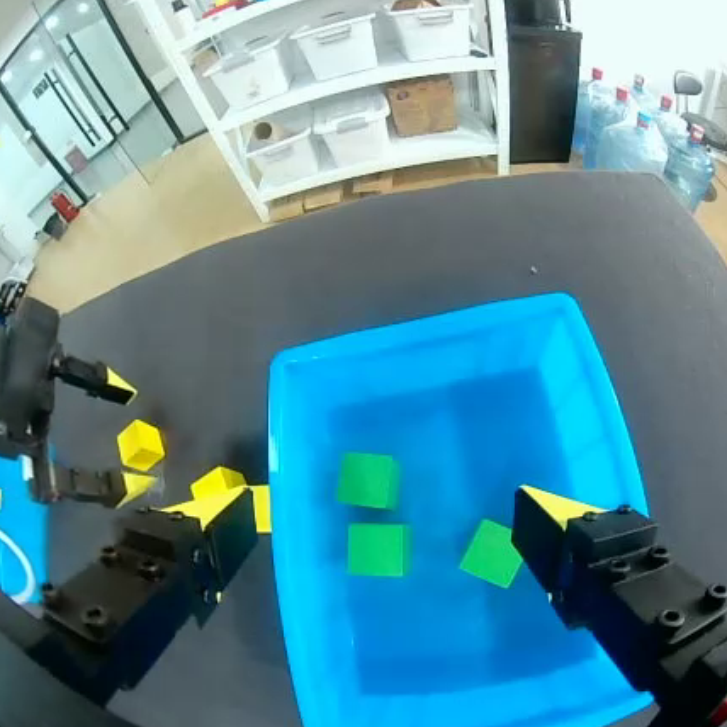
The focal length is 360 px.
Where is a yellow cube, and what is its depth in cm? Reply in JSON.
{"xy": [141, 450], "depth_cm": 23.7}
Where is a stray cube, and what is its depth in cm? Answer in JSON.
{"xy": [369, 481], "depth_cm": 18.9}
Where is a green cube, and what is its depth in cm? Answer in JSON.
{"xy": [493, 557], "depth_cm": 15.8}
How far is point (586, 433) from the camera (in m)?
0.171
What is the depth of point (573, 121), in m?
1.140
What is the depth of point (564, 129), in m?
1.185
